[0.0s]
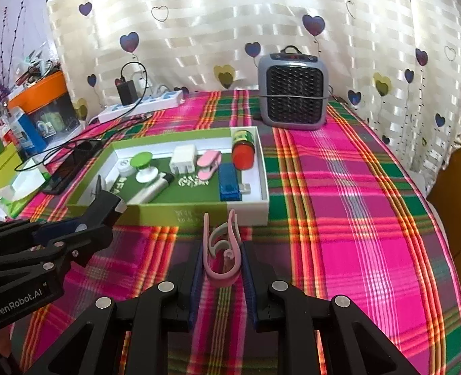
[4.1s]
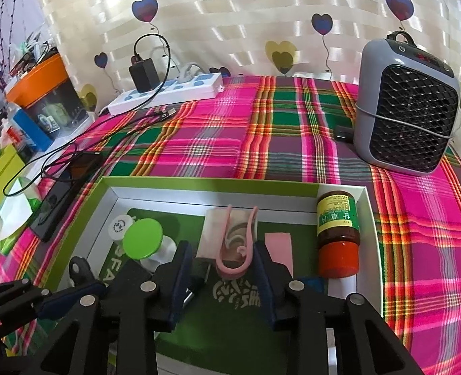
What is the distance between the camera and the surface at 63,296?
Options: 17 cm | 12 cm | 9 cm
9 cm
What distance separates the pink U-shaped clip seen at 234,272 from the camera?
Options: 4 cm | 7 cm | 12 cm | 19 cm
12 cm
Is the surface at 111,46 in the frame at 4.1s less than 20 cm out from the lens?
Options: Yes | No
No
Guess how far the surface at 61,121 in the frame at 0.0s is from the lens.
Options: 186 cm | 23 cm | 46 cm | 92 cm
46 cm
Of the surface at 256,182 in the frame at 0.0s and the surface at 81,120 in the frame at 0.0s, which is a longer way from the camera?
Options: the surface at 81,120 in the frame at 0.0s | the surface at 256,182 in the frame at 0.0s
the surface at 81,120 in the frame at 0.0s
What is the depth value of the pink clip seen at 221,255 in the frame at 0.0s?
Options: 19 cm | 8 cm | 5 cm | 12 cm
12 cm
